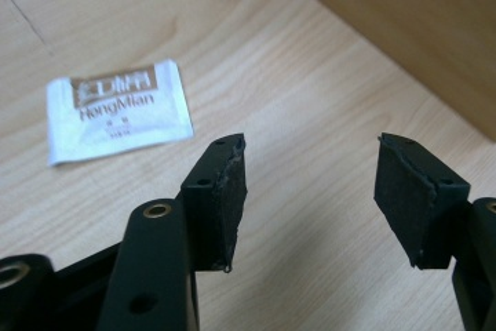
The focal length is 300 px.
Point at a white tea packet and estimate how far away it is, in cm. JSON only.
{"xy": [119, 112], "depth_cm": 15.0}
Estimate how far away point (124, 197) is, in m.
0.137
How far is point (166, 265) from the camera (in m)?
0.056
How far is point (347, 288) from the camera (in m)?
0.127
